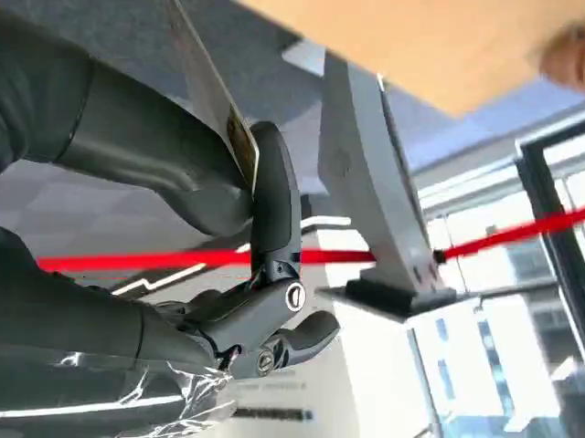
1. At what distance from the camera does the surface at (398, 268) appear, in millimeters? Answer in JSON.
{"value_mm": 1174}
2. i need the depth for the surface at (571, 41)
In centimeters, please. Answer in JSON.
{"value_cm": 42.7}
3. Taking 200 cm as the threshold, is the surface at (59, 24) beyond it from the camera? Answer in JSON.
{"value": false}
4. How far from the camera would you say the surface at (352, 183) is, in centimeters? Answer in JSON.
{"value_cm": 130.2}
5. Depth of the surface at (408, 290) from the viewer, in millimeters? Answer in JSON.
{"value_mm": 1154}
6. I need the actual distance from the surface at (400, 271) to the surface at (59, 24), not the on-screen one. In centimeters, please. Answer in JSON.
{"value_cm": 124.2}
